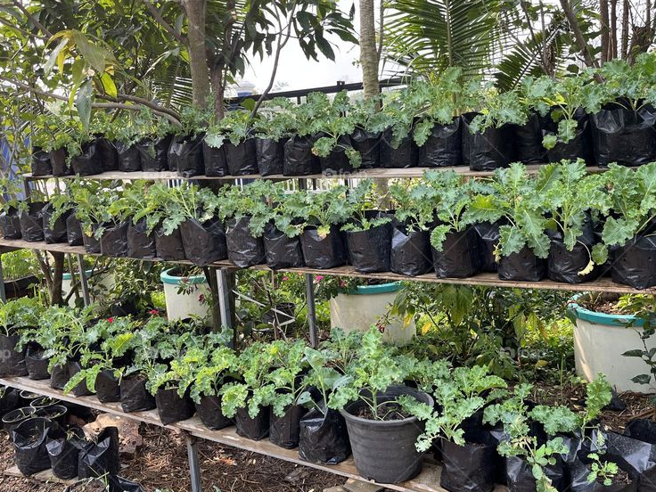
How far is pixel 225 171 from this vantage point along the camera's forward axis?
9.86 ft

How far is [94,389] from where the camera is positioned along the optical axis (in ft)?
9.53

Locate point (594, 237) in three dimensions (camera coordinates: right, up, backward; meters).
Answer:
(0.82, 0.03, -1.97)

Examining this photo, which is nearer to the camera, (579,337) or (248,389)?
(248,389)

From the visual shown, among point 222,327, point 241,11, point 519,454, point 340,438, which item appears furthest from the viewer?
point 241,11

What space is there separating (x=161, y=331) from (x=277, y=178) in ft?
3.17

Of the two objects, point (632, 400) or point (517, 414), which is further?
point (632, 400)

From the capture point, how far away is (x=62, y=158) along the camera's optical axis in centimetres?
337

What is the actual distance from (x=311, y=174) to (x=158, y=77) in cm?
235

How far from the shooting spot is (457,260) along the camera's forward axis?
2161 mm

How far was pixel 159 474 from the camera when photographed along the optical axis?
10.6 ft

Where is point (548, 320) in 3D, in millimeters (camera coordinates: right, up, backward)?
(1200, -404, -3503)

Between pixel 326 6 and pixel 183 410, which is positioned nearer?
pixel 183 410

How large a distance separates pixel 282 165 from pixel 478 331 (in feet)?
4.54

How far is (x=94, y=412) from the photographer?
12.5 ft

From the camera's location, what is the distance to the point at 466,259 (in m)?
2.17

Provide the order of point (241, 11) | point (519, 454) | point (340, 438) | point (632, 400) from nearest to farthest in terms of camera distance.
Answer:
point (519, 454)
point (340, 438)
point (632, 400)
point (241, 11)

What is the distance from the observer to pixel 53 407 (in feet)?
12.1

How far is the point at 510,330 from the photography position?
3655 mm

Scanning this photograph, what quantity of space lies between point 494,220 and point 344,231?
0.63 metres

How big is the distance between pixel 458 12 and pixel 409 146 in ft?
6.24

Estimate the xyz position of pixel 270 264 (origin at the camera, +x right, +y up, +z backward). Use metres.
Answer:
(-0.23, -0.07, -2.60)

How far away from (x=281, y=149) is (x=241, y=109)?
1310mm
